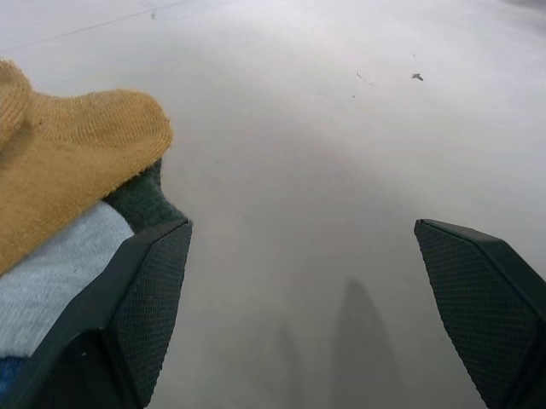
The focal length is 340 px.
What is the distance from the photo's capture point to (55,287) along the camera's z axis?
3.74 inches

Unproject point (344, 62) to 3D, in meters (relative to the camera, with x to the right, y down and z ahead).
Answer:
(0.047, -0.097, 0.224)

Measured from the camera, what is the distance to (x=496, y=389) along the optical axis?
0.215ft

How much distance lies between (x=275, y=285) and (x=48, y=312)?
0.070 m

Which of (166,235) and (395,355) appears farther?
(395,355)

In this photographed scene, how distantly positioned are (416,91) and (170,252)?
18.1cm

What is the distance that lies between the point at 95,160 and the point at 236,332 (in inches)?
3.27

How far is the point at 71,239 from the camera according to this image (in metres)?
0.109

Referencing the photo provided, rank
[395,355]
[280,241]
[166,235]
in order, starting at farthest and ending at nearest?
[280,241] → [395,355] → [166,235]

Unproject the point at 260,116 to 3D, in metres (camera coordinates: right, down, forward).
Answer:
(-0.007, -0.051, 0.188)

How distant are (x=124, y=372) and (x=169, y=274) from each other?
2.6 centimetres

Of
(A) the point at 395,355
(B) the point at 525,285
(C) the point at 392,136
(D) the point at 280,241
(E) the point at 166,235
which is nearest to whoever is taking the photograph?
(B) the point at 525,285

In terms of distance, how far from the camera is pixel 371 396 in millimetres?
98

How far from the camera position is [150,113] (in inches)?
5.98

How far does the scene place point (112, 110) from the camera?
147 mm

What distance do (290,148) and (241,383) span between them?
0.360 feet

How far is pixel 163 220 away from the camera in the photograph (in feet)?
0.411

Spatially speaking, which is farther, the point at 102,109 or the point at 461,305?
the point at 102,109

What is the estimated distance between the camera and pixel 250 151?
17.0cm

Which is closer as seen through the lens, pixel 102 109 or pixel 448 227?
pixel 448 227

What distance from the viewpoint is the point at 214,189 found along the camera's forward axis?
0.500 feet

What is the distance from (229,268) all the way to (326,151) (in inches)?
3.14

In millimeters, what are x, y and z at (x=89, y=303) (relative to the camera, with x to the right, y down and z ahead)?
(-34, 18, 61)
